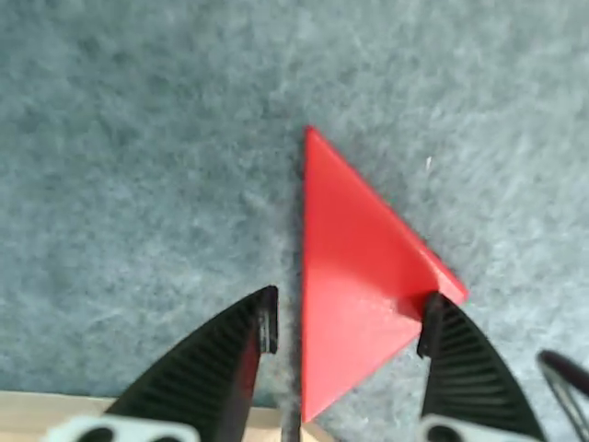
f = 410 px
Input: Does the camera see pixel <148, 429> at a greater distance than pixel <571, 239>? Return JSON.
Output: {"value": false}
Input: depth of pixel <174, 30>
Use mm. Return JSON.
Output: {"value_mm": 105}
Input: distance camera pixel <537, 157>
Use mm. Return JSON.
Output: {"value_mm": 113}
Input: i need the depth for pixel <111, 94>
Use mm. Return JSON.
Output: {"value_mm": 111}
